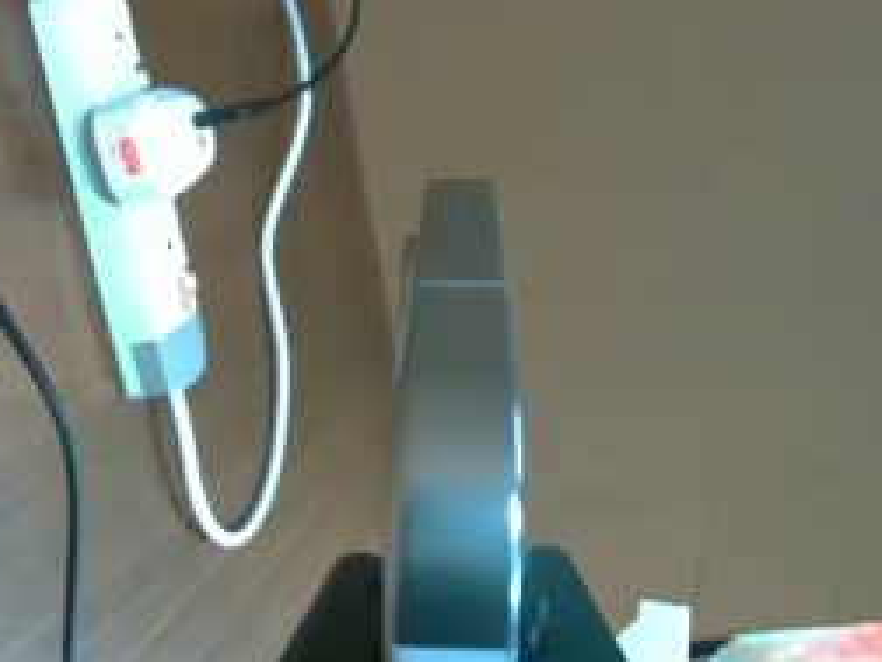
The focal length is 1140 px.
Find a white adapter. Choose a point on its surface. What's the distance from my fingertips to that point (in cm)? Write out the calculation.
Where the fingertips would meet: pixel (439, 611), depth ≈ 9.5 cm
White adapter: pixel (141, 152), depth ≈ 51.1 cm
Ahead = object depth - fingertip depth = 51.1 - 9.5 = 41.6 cm
Right of the fingertips ≈ -13.8 cm
Down from the fingertips ≈ -5.9 cm
Distance = √(ahead² + right² + down²) = √(41.6² + (-13.8)² + (-5.9)²) = 44.2 cm
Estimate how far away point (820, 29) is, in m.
0.848
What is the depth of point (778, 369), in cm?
90.7
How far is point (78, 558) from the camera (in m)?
0.491
